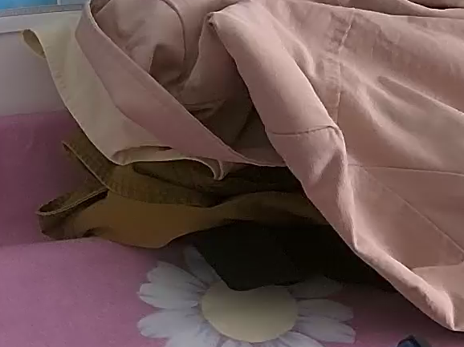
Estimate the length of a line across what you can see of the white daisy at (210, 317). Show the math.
Physical size ≈ 11.4 cm
Opposite edges: (146, 303), (323, 344)
Apparent size = sqrt((323 - 146)^2 + (344 - 303)^2) = 182 px
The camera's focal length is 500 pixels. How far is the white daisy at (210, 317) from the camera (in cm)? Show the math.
Depth = focal length * physical size / apparent size = 500 * 11.4 / 182 = 31.3 cm
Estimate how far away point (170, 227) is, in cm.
31.7
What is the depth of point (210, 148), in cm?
24.8
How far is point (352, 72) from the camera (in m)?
0.278
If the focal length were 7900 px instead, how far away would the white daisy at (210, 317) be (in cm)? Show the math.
Depth = focal length * physical size / apparent size = 7900 * 11.4 / 182 = 494.8 cm
